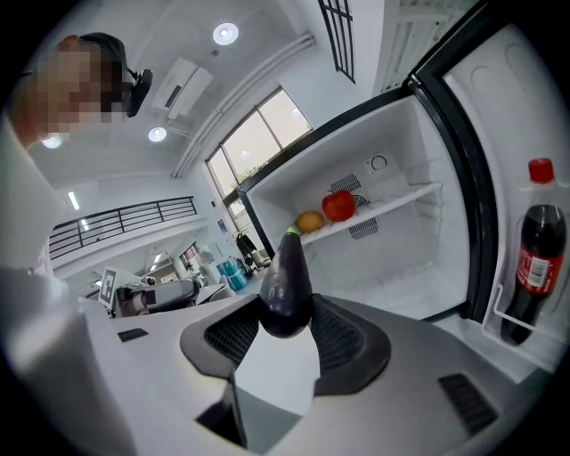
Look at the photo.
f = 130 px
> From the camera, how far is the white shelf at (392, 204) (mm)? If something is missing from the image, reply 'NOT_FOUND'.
208
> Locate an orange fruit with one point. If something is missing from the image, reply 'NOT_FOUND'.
(308, 221)
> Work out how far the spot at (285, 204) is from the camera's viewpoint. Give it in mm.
392
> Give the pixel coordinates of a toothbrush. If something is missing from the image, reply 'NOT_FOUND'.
NOT_FOUND
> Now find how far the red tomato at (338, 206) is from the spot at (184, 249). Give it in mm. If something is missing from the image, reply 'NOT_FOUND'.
6101
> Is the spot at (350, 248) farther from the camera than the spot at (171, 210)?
no
